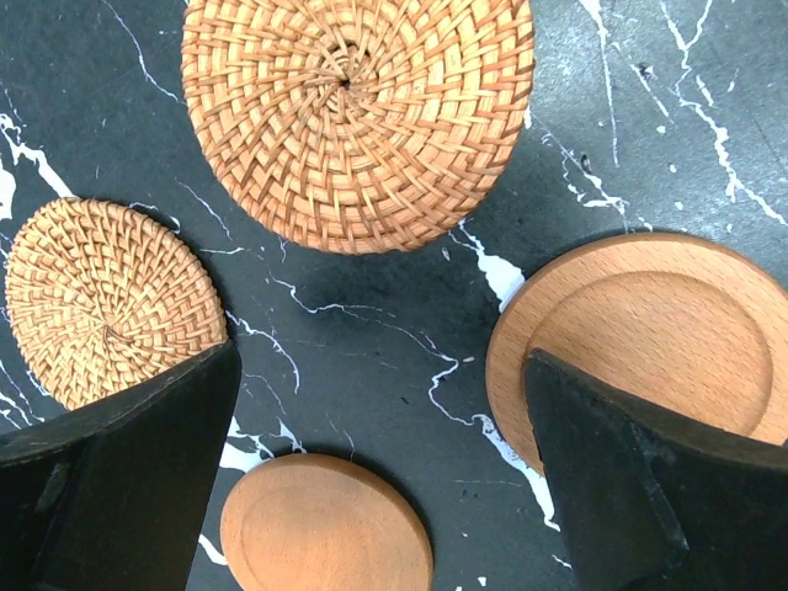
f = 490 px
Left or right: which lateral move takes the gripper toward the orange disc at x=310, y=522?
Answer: Left.
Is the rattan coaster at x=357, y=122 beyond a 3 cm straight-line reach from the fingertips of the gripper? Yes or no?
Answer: Yes.
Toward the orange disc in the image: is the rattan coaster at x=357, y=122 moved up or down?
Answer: Down.
